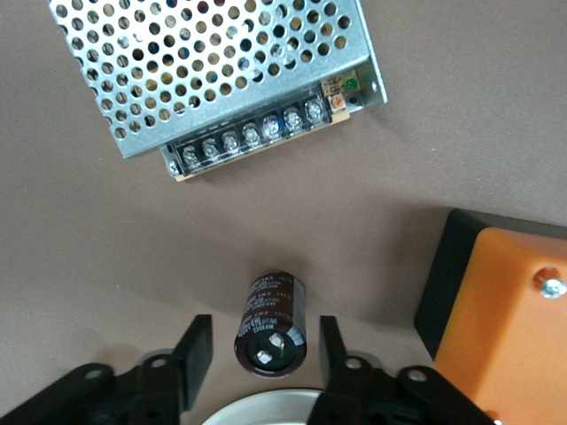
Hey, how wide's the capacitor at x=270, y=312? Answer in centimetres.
2.7 centimetres
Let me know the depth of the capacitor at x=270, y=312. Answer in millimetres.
142 millimetres
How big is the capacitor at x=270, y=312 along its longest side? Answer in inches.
2.0 inches
